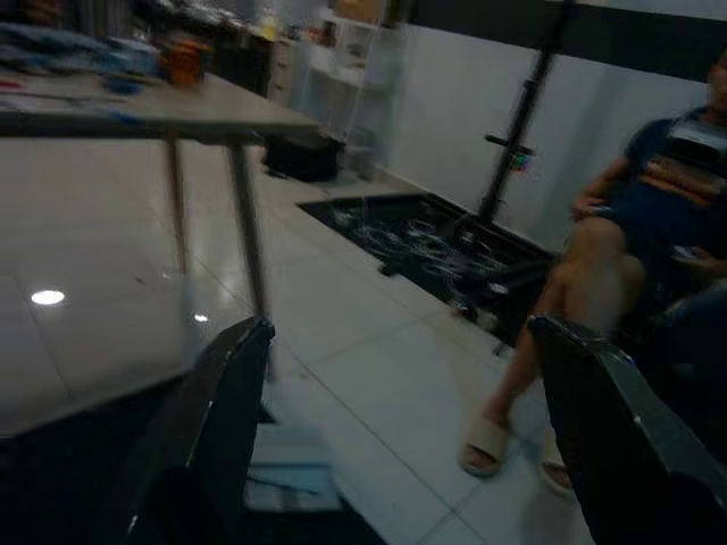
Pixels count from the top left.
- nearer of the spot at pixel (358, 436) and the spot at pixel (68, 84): The spot at pixel (68, 84).
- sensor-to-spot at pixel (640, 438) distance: 7 centimeters.
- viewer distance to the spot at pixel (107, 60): 101 centimeters.
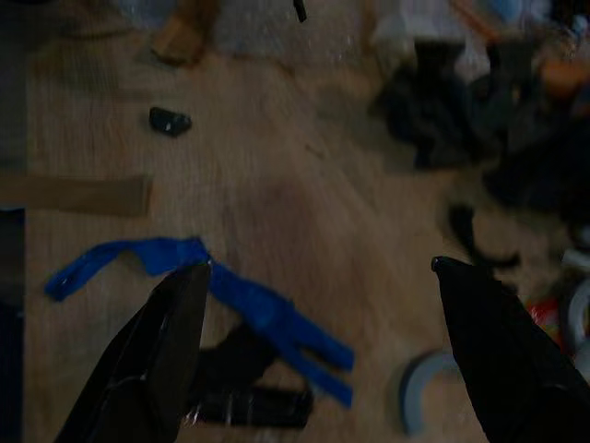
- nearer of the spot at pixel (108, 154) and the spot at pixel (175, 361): The spot at pixel (175, 361).
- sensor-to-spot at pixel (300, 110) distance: 32 centimeters.
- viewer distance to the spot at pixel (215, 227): 27 centimeters.
